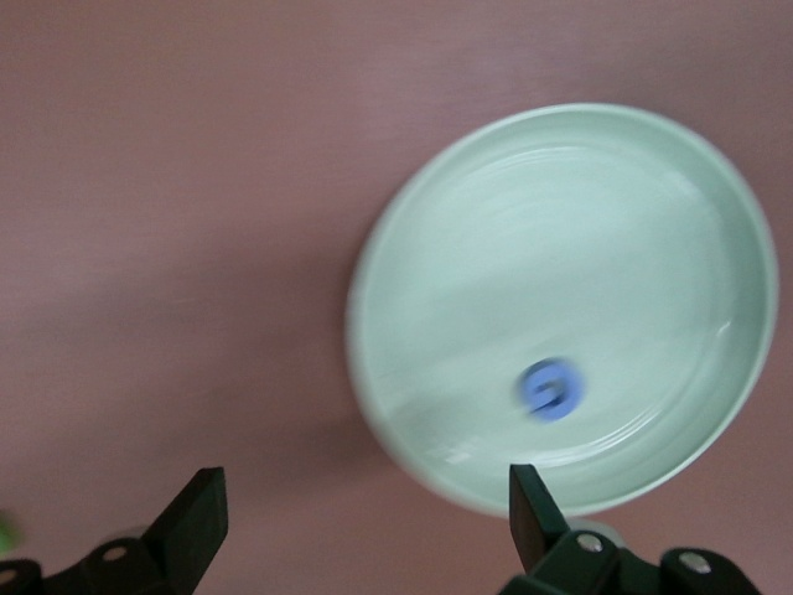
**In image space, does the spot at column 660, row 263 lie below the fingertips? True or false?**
False

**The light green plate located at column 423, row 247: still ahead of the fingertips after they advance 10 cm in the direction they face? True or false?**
False

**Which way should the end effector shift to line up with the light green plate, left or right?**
Right

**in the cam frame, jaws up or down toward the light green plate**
Up

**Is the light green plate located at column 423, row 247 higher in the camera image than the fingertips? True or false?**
True

